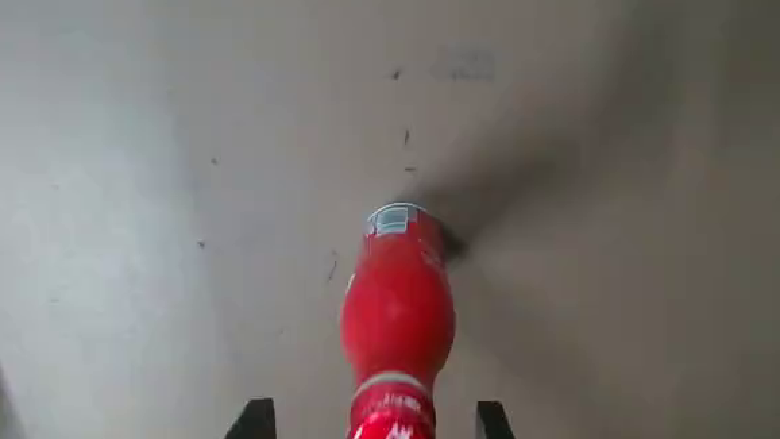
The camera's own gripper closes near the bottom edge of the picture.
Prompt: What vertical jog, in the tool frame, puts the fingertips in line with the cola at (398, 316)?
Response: up: 2.0 centimeters

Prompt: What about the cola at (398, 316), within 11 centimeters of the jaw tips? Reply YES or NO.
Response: YES

